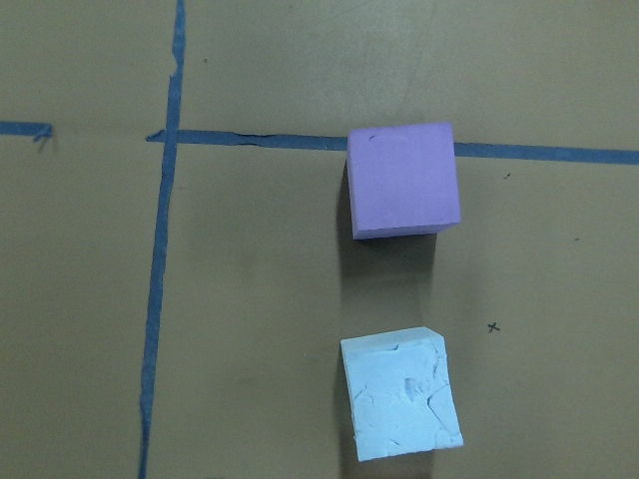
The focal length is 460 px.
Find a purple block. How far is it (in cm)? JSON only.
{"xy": [402, 174], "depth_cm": 26.7}
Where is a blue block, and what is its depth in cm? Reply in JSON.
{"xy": [400, 394], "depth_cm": 26.0}
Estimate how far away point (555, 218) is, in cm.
32.3
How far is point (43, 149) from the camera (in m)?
0.334
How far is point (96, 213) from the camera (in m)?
0.330
